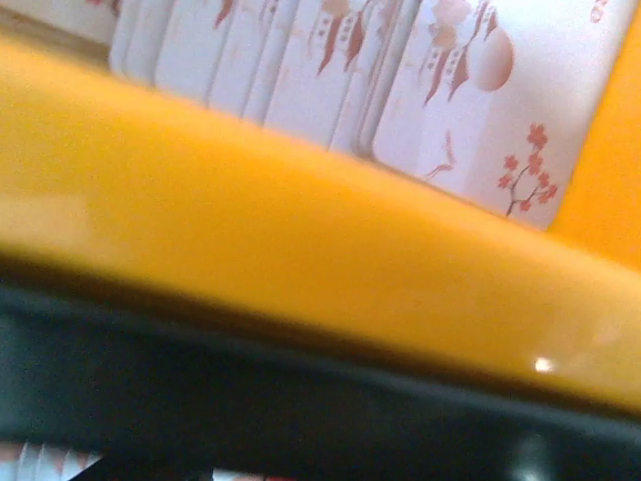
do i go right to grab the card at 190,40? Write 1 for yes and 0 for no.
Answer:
0
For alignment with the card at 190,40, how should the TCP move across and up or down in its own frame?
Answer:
Left: 0.032 meters, up: 0.076 meters.
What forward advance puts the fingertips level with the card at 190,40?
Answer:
0.024 meters.
